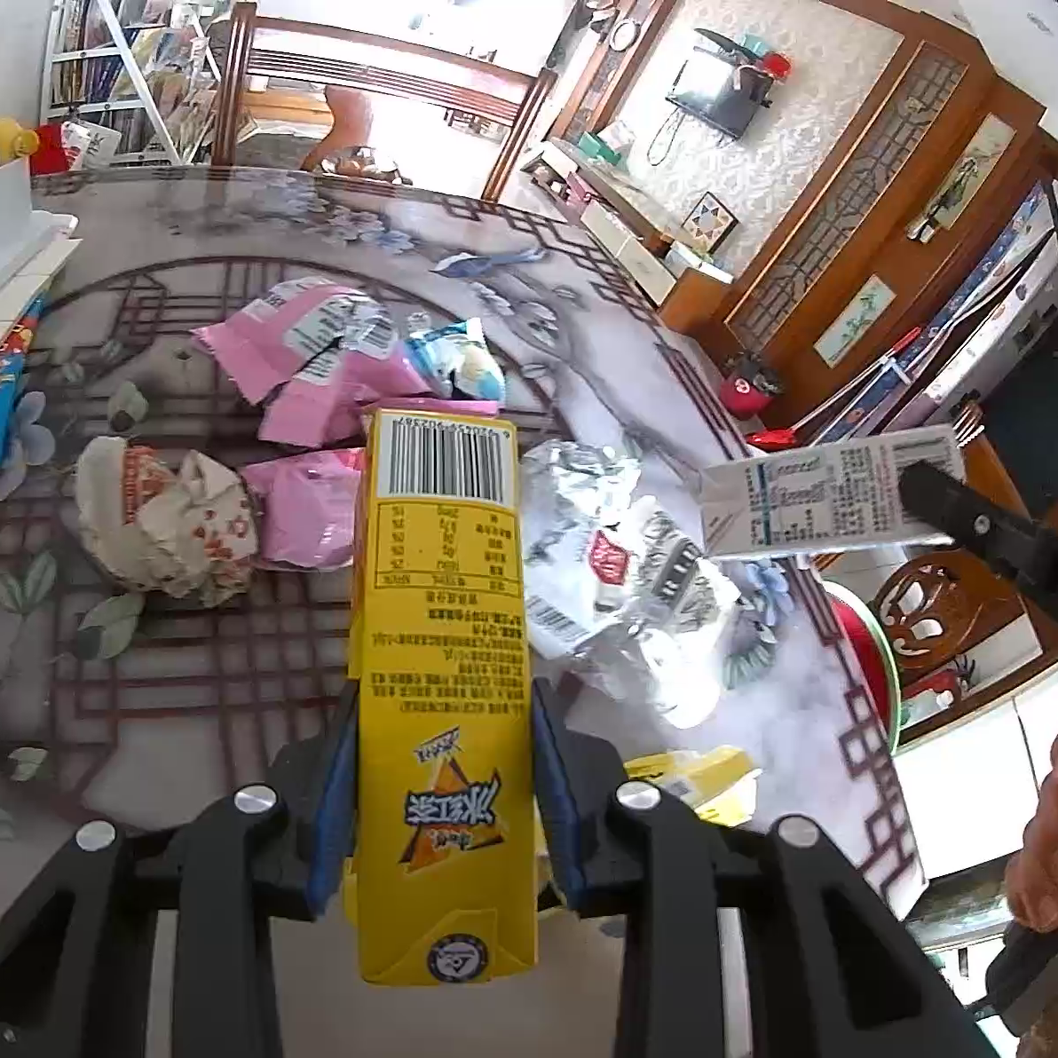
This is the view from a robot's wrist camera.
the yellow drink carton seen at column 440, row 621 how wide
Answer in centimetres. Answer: 3.6
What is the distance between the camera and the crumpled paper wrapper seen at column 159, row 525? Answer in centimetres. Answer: 18.1
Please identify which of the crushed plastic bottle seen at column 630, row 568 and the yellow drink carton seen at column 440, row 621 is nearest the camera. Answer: yellow drink carton
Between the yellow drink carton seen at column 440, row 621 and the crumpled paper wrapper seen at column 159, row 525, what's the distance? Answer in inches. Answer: 5.1
